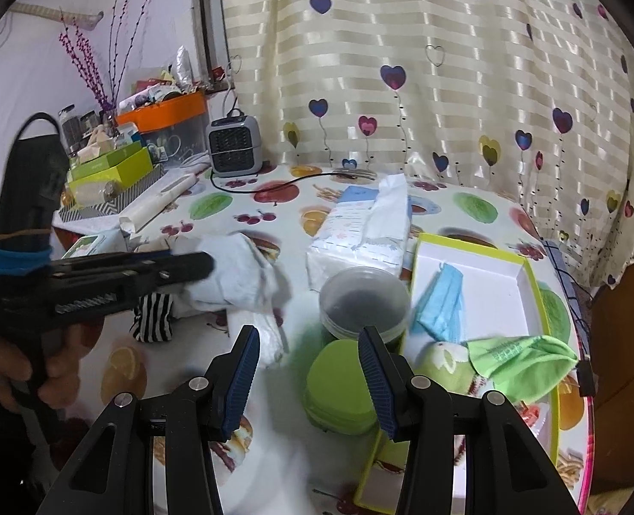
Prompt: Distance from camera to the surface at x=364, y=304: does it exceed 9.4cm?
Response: yep

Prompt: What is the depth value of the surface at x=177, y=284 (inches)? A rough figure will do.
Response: 6in

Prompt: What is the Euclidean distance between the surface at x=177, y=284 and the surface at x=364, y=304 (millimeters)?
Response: 131mm

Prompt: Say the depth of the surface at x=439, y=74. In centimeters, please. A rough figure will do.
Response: 43cm

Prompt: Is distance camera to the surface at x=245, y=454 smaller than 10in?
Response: yep

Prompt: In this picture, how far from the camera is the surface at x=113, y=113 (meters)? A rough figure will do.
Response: 0.62m

